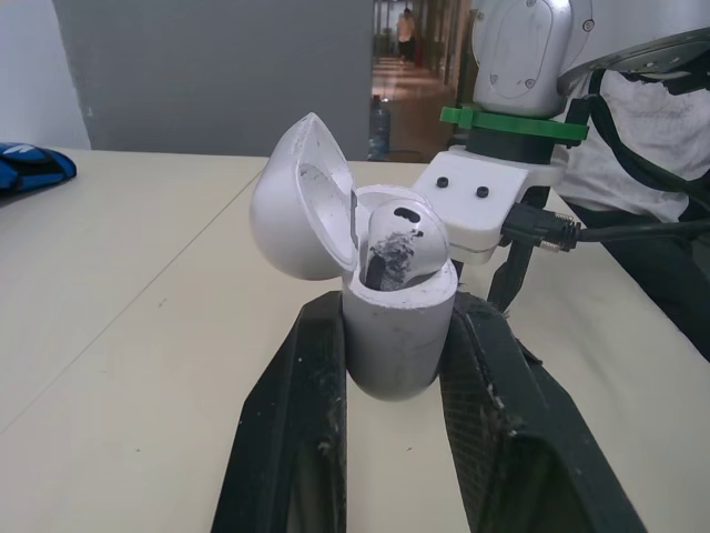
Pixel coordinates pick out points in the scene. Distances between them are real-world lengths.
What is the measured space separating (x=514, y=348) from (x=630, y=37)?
18.8 centimetres

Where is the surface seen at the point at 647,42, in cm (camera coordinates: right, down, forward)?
(12.5, -9.6, 18.4)

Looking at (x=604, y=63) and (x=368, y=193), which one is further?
(x=604, y=63)

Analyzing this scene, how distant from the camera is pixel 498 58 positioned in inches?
8.60

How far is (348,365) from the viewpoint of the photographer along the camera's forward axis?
8.4cm

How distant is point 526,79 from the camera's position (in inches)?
8.41

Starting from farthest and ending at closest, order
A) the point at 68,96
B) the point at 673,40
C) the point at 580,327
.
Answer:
the point at 68,96 > the point at 580,327 > the point at 673,40

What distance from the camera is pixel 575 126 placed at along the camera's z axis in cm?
22.2

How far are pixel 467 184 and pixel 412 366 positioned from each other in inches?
5.71

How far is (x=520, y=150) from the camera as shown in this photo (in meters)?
0.231

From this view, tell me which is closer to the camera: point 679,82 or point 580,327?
point 679,82

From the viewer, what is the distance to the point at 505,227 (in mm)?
194

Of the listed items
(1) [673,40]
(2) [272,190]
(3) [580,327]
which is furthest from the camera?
(3) [580,327]

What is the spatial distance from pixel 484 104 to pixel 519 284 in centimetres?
10.4

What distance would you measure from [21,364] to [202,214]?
23.7 centimetres

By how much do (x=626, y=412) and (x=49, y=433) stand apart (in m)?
0.312

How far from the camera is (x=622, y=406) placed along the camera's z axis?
0.248 m

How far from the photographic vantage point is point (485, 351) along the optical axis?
6.8 centimetres

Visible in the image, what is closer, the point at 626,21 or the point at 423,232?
the point at 423,232

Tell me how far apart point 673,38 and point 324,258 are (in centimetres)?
20.1

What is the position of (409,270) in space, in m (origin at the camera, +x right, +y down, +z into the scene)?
(0.009, 0.001, 0.071)

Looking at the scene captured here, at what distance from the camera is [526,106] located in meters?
0.219

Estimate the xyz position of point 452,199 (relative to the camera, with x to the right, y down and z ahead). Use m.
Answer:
(0.044, -0.031, 0.201)
